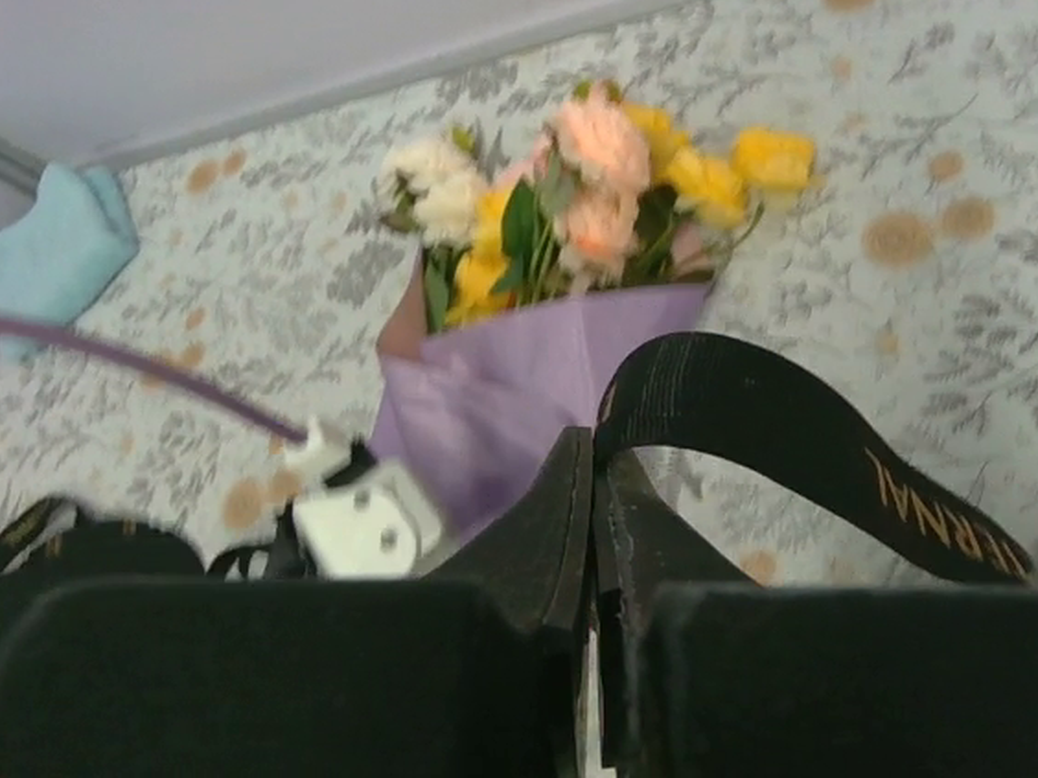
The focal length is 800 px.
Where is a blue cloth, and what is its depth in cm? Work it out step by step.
Position in the image: (48, 263)
Opposite edges: (3, 313), (117, 180)
Apparent span = sqrt((117 - 3)^2 + (313 - 180)^2) = 175 px
True span ≈ 16.6 cm
Depth = focal length * true span / apparent span = 800 * 16.6 / 175 = 75.9 cm
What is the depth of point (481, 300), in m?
0.49
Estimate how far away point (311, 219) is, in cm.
68.2
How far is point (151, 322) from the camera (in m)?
0.71
